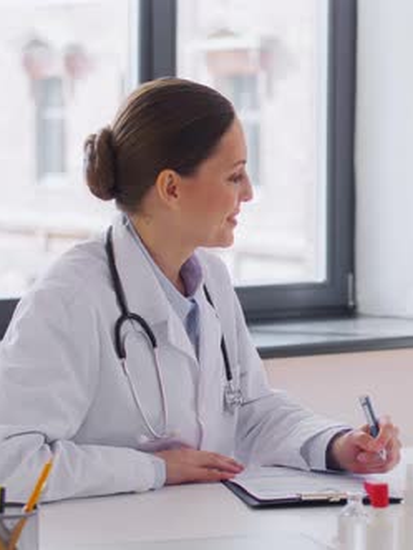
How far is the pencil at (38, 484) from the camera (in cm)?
167.5
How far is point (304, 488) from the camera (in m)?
2.27
